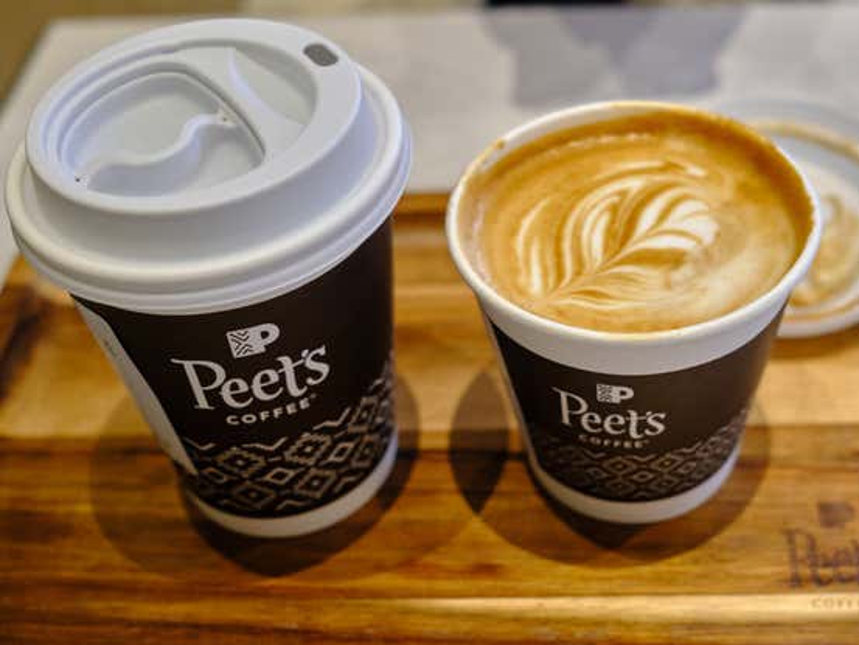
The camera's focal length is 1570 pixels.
Q1. Is the paper coffee cup at (626, 381)'s width under 1.3 inches? Return JSON.
A1. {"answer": false}

Q2. Report the longest visible dimension of the white cup rim. (Unit: inches) Return JSON.
A2. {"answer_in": 3.3}

Q3. How long is the coffee foam, measured along its longest visible side? (Unit: inches) Return JSON.
A3. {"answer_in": 3.4}

